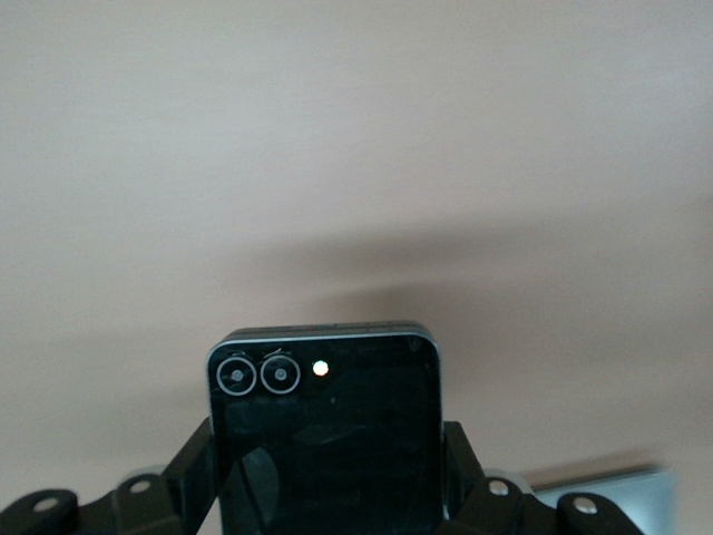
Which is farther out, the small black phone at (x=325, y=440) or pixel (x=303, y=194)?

pixel (x=303, y=194)

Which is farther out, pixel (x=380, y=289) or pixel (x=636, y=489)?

pixel (x=636, y=489)

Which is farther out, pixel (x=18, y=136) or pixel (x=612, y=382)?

pixel (x=612, y=382)

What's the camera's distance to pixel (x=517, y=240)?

0.304 meters

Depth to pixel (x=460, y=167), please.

0.291 meters

